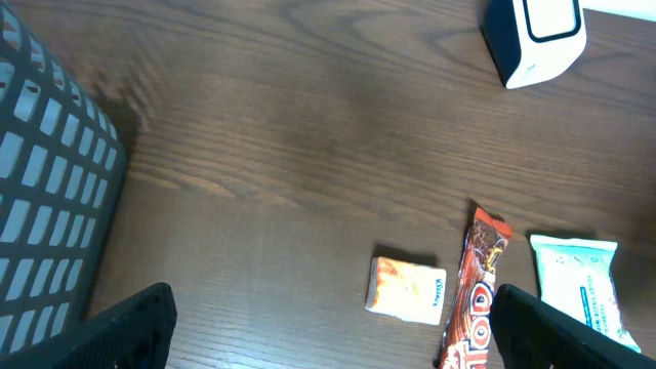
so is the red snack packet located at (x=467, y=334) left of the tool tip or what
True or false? false
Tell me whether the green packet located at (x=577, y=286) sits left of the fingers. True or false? false
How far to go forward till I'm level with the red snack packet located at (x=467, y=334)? 16.0cm
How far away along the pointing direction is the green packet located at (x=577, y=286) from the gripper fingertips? 19.5cm
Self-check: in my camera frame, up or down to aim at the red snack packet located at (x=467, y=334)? down
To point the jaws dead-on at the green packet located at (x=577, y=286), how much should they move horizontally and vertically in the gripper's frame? right 26.0cm, down 17.6cm
